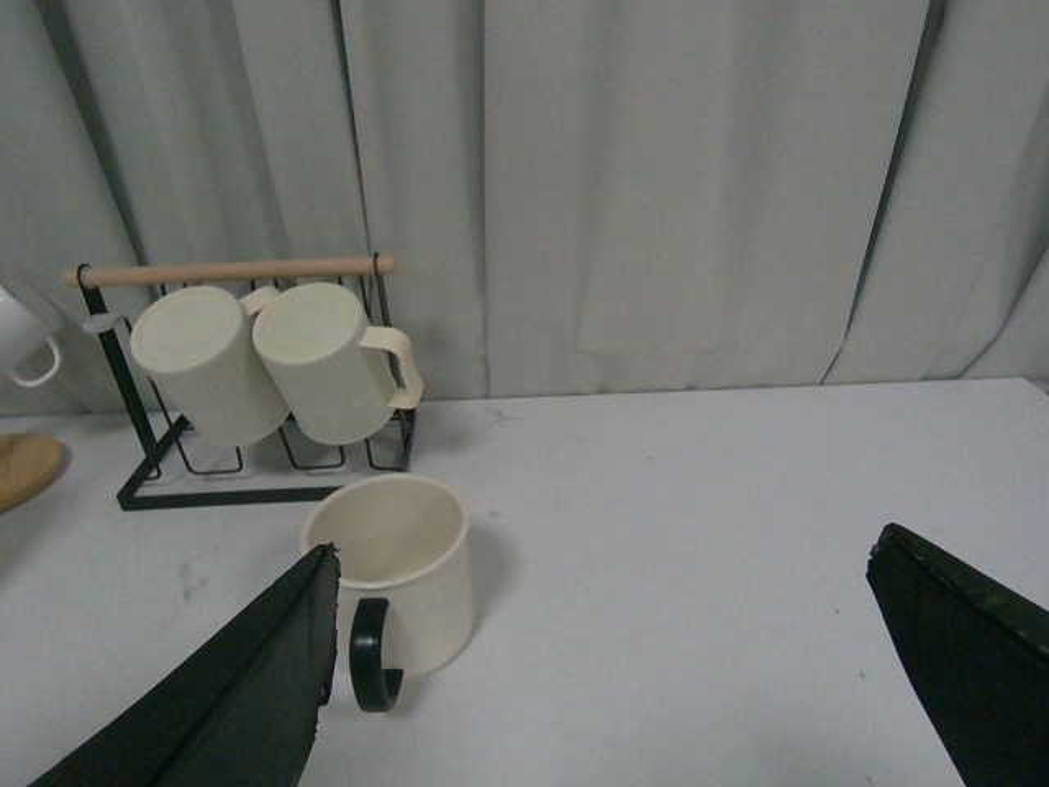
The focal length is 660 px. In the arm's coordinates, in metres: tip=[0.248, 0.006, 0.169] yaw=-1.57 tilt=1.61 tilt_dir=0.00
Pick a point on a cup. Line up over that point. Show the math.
Cup: pixel (395, 528)
Spot straight below the gripper: below the picture
Gap right in the picture ≈ -0.100 m
Gap up in the picture ≈ 0.266 m
Picture right, in the arm's axes = (cos(yaw), sin(yaw)) = (cos(-1.57), sin(-1.57)) = (0.001, -1.000)
Picture up, in the arm's axes = (-sin(yaw), cos(yaw)) = (1.000, 0.001)
Move = gap right × picture right + gap up × picture up = -0.100 × (0.001, -1.000) + 0.266 × (1.000, 0.001) = (0.266, 0.100) m
Target = tip + move = (0.248, 0.006) + (0.266, 0.100) = (0.514, 0.106) m
Distance to move = √(0.266² + 0.100²) = 0.284 m
Lined up before moving (within 0.02 m)? 0.284 ≥ 0.02, so no
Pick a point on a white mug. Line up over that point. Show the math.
White mug: pixel (190, 340)
Spot straight below the gripper: below the picture
Gap right in the picture ≈ -0.232 m
Gap up in the picture ≈ 0.320 m
Picture right, in the arm's axes = (cos(yaw), sin(yaw)) = (cos(-1.57), sin(-1.57)) = (0.001, -1.000)
Picture up, in the arm's axes = (-sin(yaw), cos(yaw)) = (1.000, 0.001)
Move = gap right × picture right + gap up × picture up = -0.232 × (0.001, -1.000) + 0.320 × (1.000, 0.001) = (0.320, 0.232) m
Target = tip + move = (0.248, 0.006) + (0.320, 0.232) = (0.568, 0.238) m
Distance to move = √(0.320² + 0.232²) = 0.395 m
Lined up before moving (within 0.02 m)? 0.395 ≥ 0.02, so no
